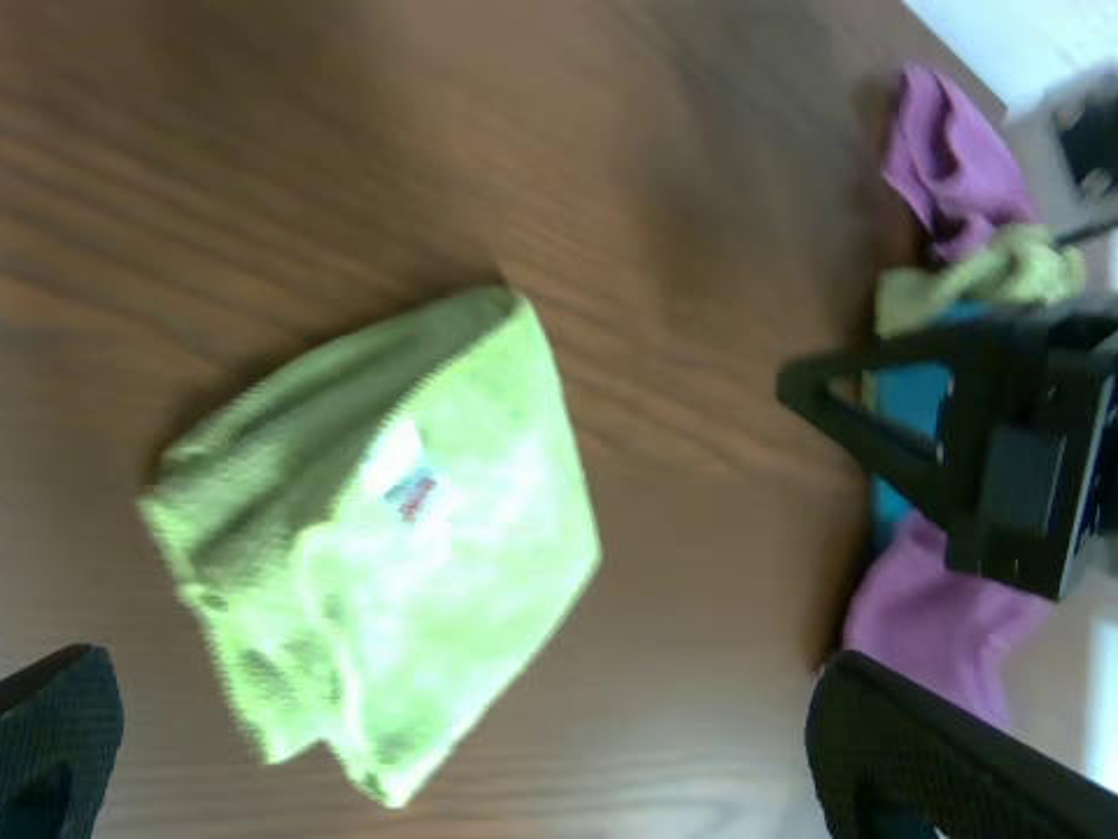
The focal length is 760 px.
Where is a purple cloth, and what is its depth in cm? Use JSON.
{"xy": [951, 171], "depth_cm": 51.7}
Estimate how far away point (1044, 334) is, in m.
0.194
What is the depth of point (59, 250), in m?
0.221
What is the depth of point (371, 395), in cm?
25.5
